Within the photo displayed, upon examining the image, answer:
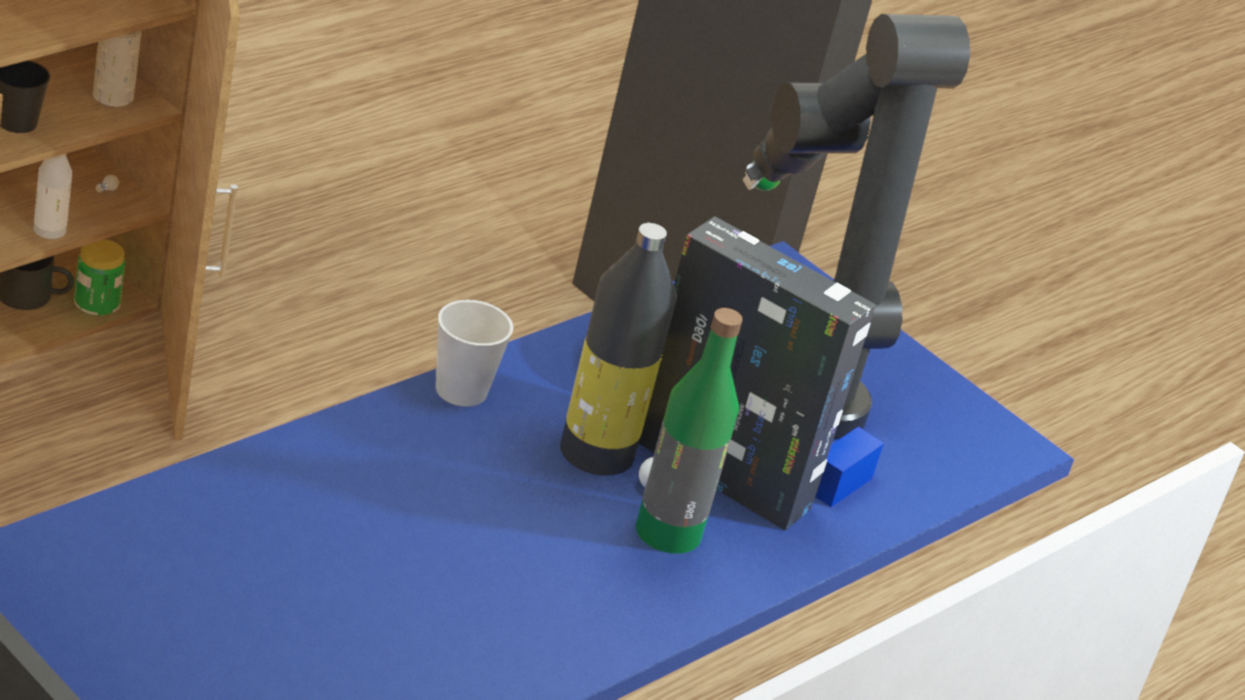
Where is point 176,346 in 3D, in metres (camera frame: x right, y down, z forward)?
(-0.724, -0.006, 4.343)

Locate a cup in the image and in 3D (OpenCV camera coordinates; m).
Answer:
(470,350), at (-0.174, 0.001, 3.052)

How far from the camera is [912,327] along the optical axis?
5.04 meters

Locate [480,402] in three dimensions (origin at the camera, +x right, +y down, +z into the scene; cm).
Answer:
(-16.6, 6.1, 312.1)

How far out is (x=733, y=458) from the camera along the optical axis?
3048mm

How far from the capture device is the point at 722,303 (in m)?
2.97

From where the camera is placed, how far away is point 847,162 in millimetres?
5477

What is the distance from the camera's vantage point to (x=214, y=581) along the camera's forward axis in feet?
9.14

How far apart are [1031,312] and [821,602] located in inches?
42.02

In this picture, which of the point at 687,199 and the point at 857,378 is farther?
the point at 687,199

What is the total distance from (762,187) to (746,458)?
18.85 inches

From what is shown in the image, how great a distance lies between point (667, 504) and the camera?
293.7 centimetres

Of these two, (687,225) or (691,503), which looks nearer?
(691,503)

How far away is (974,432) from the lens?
10.763 ft

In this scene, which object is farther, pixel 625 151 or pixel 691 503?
pixel 625 151

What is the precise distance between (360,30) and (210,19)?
1.42m

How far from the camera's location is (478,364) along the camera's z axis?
306.8 centimetres

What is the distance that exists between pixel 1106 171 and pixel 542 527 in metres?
2.98
